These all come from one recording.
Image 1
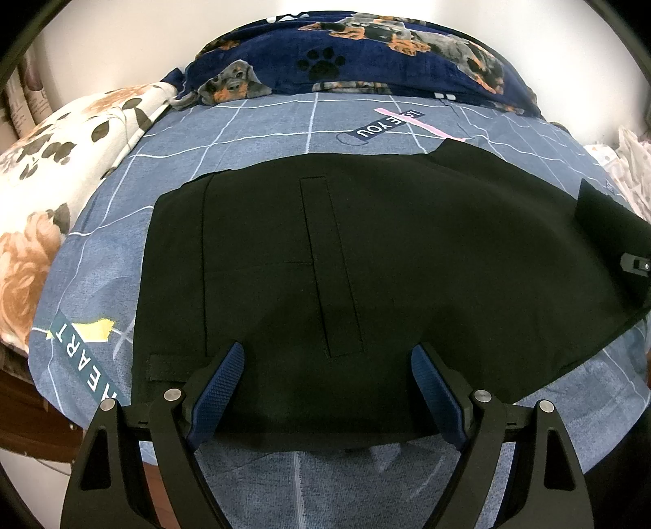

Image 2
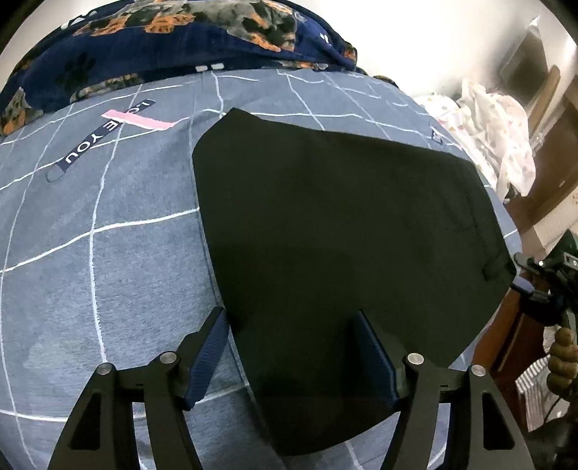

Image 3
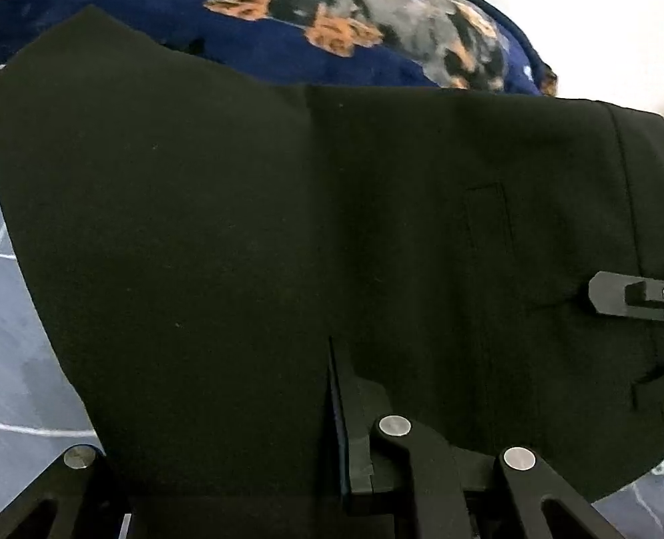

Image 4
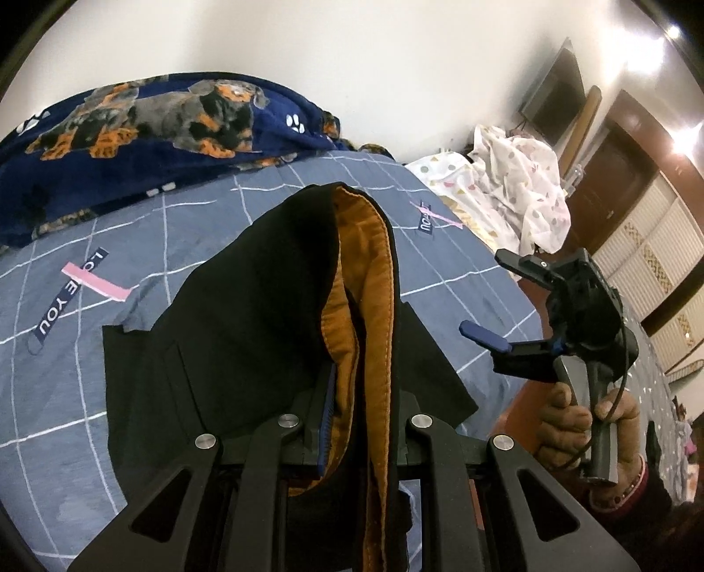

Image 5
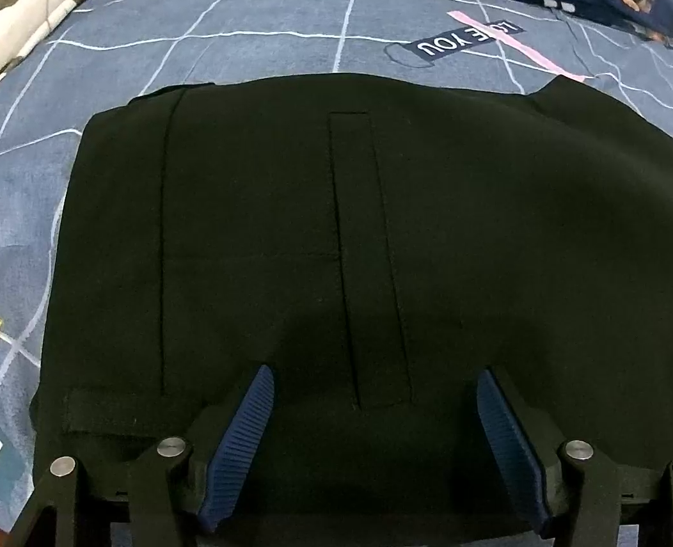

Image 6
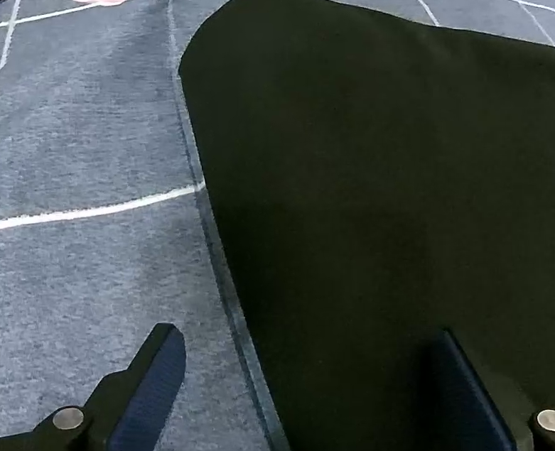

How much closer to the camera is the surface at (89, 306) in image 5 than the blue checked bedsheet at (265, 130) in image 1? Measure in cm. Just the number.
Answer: 15.2
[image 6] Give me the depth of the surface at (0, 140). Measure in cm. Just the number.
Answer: 14.5
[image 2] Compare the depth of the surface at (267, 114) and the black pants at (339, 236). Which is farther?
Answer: surface at (267, 114)
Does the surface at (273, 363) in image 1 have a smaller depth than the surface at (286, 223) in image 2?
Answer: Yes
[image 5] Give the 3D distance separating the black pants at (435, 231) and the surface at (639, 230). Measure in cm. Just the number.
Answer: 10.2
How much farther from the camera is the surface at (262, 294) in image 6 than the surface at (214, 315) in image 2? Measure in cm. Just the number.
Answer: 3.2
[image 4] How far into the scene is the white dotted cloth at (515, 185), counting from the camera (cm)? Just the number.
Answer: 81.3
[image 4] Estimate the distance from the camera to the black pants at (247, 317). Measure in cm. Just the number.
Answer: 12.0
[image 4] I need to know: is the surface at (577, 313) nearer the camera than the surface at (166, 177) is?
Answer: Yes
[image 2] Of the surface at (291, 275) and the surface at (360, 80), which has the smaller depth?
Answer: surface at (291, 275)
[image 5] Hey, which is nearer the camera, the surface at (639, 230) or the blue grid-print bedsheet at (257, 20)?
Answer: surface at (639, 230)
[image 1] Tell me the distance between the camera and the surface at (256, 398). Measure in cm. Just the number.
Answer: 10.2
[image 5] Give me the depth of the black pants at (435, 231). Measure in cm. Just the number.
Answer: 13.5
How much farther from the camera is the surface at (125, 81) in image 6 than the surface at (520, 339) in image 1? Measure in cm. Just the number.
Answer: 5.6
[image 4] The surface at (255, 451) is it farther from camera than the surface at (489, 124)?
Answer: No
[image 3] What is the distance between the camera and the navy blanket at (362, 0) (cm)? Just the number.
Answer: 38.2
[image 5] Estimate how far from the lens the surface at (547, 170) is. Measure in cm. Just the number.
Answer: 15.2
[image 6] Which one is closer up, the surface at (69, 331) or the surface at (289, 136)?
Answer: surface at (69, 331)
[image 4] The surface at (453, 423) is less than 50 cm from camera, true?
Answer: Yes
